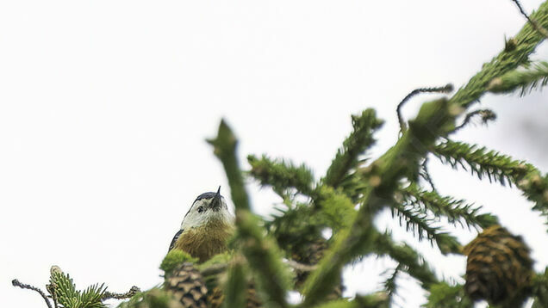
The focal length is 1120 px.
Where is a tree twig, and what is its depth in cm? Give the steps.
Pixel: (414, 93)
Edges: (397, 116), (450, 83)
Apparent size = √((450 - 397)² + (116 - 83)²) = 62 px
Physical size ≈ 4.1 cm
Depth = focal length × physical size / apparent size = 1120 × 4.1 / 62 = 74.1 cm
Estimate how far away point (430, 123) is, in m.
0.480
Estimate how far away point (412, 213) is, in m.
0.707
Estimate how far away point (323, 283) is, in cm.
48.3
